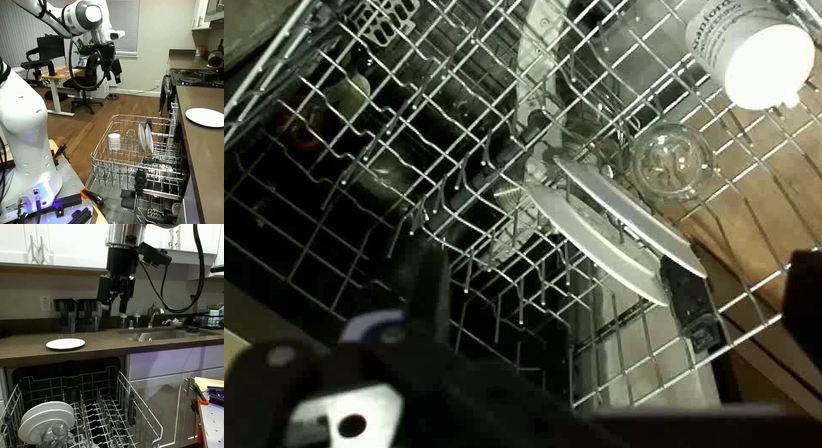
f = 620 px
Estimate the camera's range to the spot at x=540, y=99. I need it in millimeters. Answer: Its depth is about 712 millimeters.
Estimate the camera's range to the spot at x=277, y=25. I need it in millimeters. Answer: Its depth is about 790 millimeters.
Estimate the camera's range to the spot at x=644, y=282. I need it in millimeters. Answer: Its depth is about 621 millimeters.
